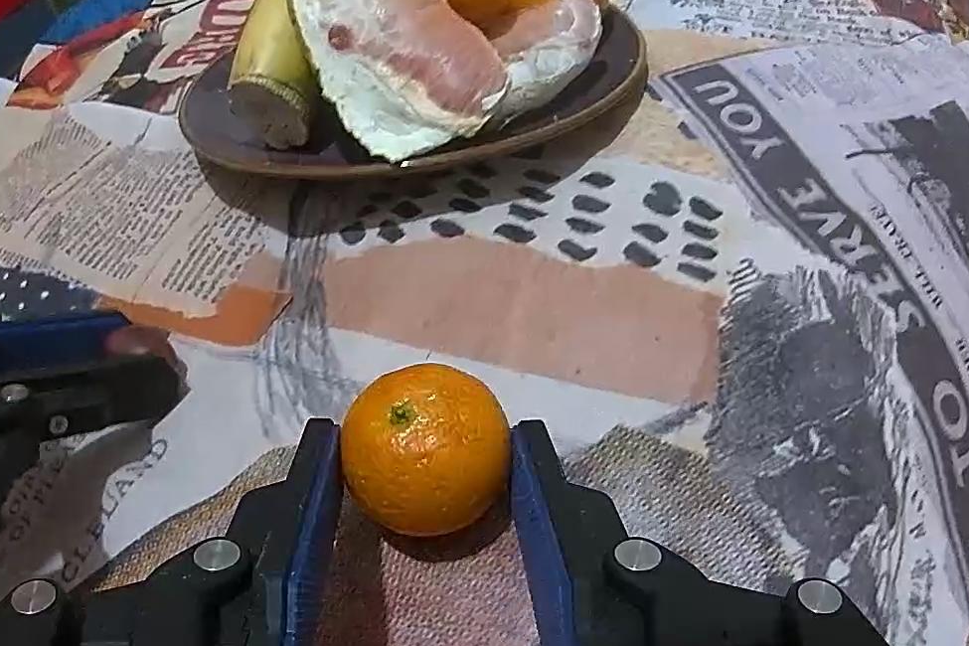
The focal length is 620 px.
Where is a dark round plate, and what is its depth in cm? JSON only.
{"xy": [616, 70], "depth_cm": 20.5}
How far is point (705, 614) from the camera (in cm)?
6.2
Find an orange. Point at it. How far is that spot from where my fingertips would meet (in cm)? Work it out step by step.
Where the fingertips would meet: at (425, 461), depth ≈ 12.9 cm
Orange: at (423, 446), depth ≈ 10.5 cm
Forward = object depth − fingertip depth = 10.5 − 12.9 = -2.4 cm
Right of the fingertips ≈ 0.0 cm
Down from the fingertips ≈ -0.9 cm
Straight-line distance = √(forward² + right² + down²) = √((-2.4)² + 0.0² + (-0.9)²) = 2.6 cm
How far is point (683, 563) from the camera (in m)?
0.072
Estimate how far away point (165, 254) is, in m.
0.208
